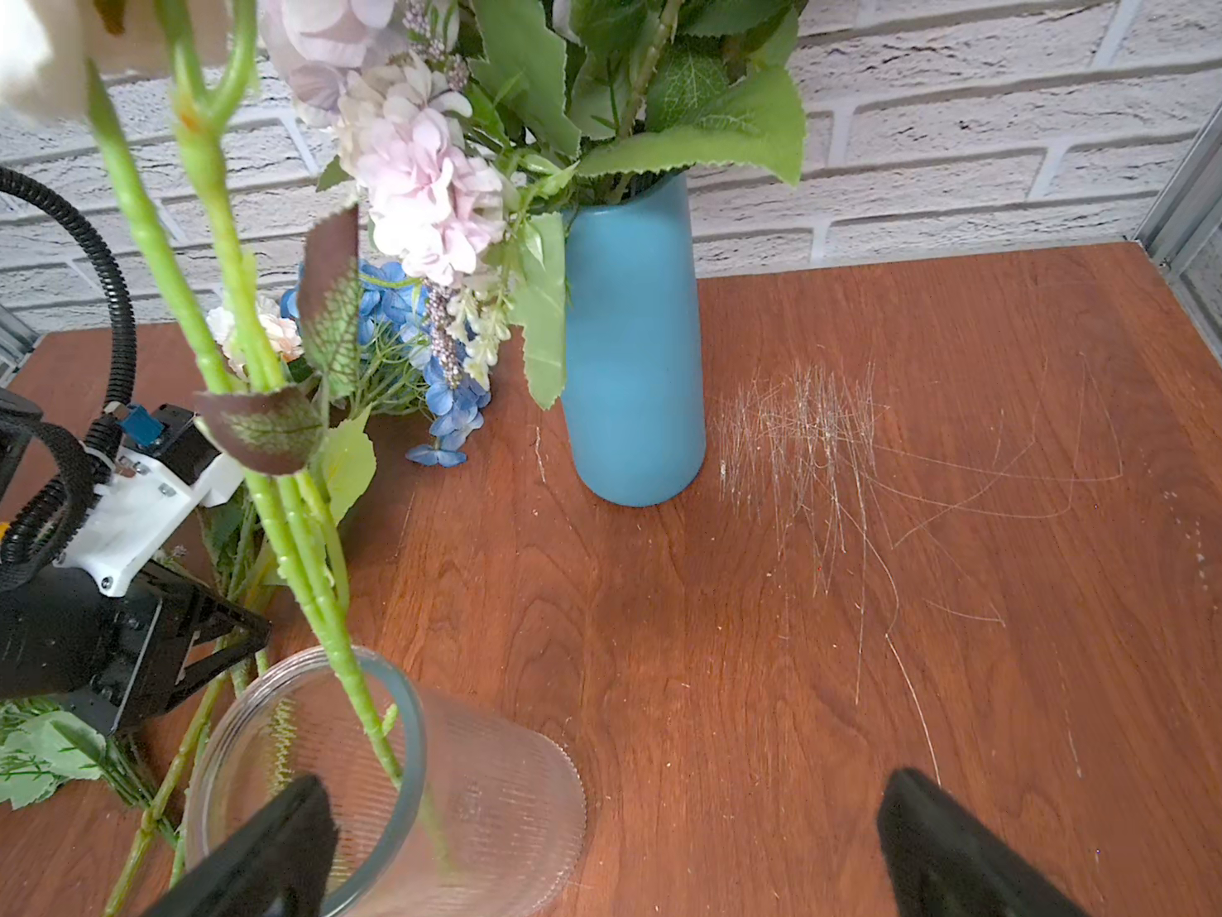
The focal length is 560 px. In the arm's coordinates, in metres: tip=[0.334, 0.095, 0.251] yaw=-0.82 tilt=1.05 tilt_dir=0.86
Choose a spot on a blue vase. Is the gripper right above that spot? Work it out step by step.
Blue vase: pixel (634, 346)
Going straight down, the gripper lands at: (678, 848)
Offset right in the image ~ 0.001 m
Offset up in the image ~ 0.202 m
Image right, in the arm's axes = (cos(yaw), sin(yaw)) = (cos(-0.82), sin(-0.82)) = (0.682, -0.731)
Image up, in the arm's axes = (-sin(yaw), cos(yaw)) = (0.731, 0.682)
Move = offset right * image right + offset up * image up = 0.001 * (0.682, -0.731) + 0.202 * (0.731, 0.682) = (0.148, 0.137) m
Target = tip + move = (0.334, 0.095) + (0.148, 0.137) = (0.482, 0.232) m
Distance to move = sqrt(0.148**2 + 0.137**2) = 0.202 m
Lined up (within 0.02 m)? 0.202 >= 0.02, so no
